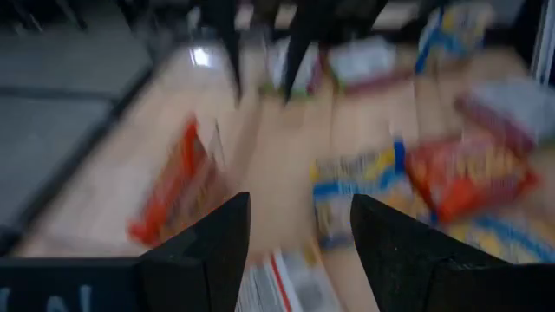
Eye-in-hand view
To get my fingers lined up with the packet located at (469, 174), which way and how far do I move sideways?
right by 8.5 inches
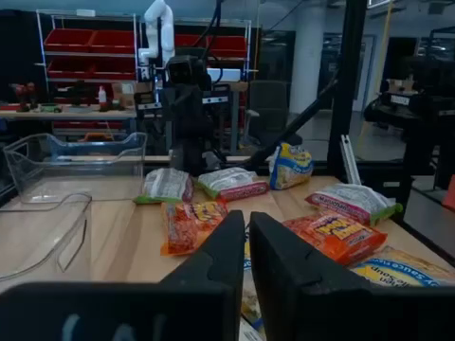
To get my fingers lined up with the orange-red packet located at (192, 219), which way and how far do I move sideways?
left by 2.3 inches
